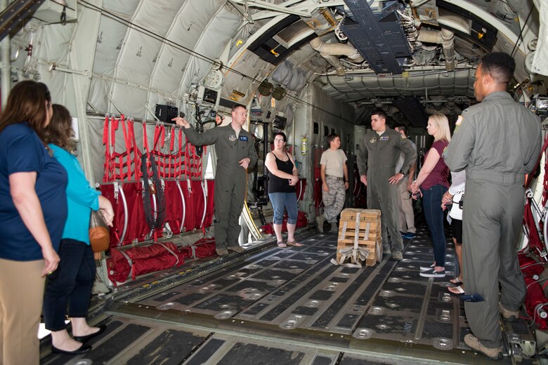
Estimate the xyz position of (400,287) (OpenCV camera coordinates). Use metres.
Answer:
(1.51, 1.25, 4.89)

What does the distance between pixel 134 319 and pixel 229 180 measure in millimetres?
2960

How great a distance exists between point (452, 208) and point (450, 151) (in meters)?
1.23

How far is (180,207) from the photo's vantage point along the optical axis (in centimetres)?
628

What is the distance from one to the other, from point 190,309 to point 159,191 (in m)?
2.17

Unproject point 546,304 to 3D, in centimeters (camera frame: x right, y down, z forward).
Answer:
(232, 104, 350)

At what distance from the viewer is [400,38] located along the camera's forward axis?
7.50 meters

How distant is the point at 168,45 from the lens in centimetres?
587

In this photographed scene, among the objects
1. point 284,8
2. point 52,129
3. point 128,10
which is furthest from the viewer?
point 284,8

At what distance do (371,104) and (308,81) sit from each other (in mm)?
5069

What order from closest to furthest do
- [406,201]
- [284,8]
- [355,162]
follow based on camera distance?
1. [284,8]
2. [406,201]
3. [355,162]

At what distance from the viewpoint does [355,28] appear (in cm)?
713

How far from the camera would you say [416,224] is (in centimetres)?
1095

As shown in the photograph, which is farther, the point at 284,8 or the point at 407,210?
the point at 407,210

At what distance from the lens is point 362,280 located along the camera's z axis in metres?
5.21

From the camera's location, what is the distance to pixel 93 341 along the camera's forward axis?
340cm

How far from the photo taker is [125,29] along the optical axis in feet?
16.7

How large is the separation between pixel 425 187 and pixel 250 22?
3852 millimetres

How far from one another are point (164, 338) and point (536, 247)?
4.14 metres

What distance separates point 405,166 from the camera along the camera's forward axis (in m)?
6.52

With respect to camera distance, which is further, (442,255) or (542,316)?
(442,255)

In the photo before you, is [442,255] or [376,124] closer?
[442,255]

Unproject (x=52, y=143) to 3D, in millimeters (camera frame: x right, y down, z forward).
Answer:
(-1643, -289, 3049)
